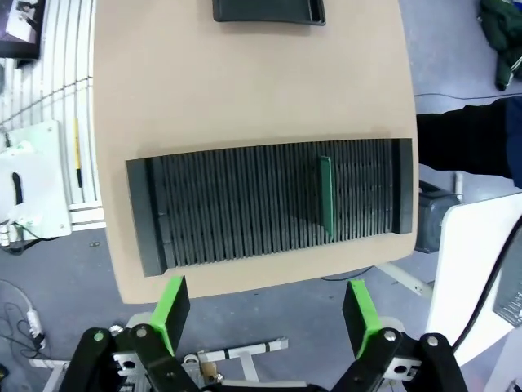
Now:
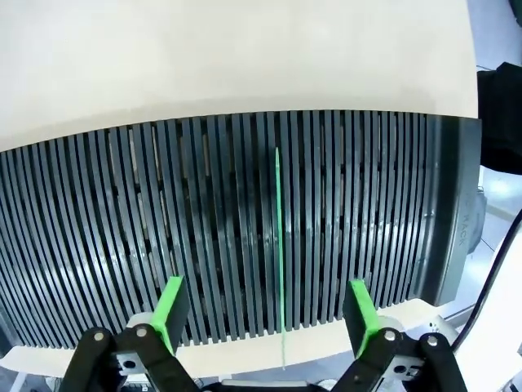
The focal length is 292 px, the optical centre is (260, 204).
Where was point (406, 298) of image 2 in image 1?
[384, 232]
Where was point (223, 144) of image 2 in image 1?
[301, 154]
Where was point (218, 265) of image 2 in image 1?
[296, 207]
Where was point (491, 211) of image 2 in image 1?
hidden
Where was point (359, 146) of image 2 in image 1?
[353, 155]
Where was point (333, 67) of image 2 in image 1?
[341, 121]
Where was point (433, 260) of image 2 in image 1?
[395, 209]
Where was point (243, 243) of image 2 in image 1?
[307, 196]
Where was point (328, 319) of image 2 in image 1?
[345, 239]
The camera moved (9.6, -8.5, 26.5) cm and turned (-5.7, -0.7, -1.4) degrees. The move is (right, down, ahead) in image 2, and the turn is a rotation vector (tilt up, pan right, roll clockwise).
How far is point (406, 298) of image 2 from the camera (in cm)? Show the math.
In image 1: (384, 232)
Lens distortion: too large to triangulate
Depth ~ 25.2 cm
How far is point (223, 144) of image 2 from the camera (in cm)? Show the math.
In image 1: (301, 154)
Lens distortion: small
With the camera's turn undone = (301, 154) rotated by (5.7, 0.7, 1.4) degrees = (307, 124)
Disparity in x = 307 - 223 = 84 px
Pixels from centre = 307 - 260 = 47 px
Depth = (focal length * move right - pixels from centre * move ahead) / disparity = (292 * 9.6 - 47 * 26.5) / 84 = (2803.2 - 1245.5) / 84 = 1557.7 / 84 = 18.5 cm
